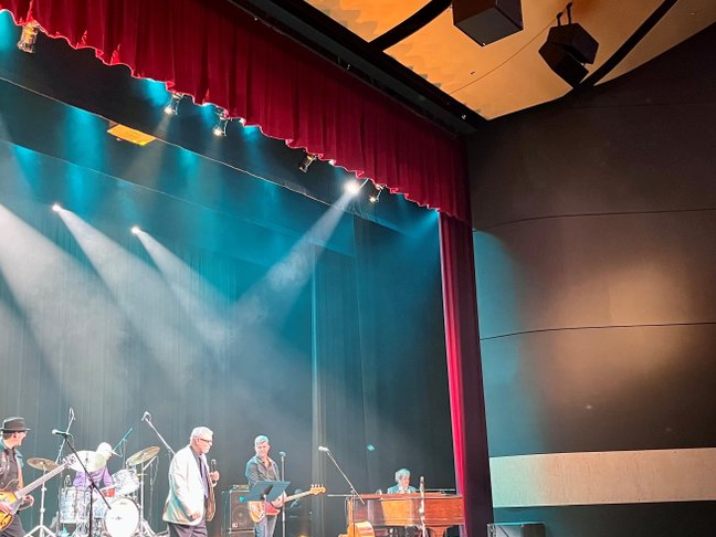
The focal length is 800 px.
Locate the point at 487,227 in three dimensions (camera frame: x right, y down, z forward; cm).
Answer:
(170, -53, 1050)

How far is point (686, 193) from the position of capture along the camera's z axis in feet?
32.3

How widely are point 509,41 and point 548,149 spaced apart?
1881mm

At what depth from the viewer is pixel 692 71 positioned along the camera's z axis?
33.3 ft

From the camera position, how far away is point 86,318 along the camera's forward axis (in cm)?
1171

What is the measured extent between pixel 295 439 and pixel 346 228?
11.6ft

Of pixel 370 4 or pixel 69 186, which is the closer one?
pixel 370 4

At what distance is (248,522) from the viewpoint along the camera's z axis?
10.4m

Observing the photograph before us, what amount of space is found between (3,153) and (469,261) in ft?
19.8

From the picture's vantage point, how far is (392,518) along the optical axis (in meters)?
9.06

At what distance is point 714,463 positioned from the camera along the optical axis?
9.03 metres

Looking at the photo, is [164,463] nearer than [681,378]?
No

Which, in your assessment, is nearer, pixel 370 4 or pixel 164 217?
pixel 370 4

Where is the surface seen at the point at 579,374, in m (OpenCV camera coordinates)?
(2.66, 1.27, 9.54)

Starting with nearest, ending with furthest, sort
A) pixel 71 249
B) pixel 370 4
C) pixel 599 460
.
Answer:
1. pixel 370 4
2. pixel 599 460
3. pixel 71 249

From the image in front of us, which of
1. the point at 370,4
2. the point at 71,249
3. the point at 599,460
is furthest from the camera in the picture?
the point at 71,249

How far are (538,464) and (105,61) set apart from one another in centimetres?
654

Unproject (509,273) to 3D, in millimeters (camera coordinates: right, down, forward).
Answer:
(1933, 69, 10189)

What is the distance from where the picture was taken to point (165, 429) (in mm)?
12189

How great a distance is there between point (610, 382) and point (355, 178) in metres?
4.17

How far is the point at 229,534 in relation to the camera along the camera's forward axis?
33.5ft

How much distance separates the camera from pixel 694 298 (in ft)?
31.3

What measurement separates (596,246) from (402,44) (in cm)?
351
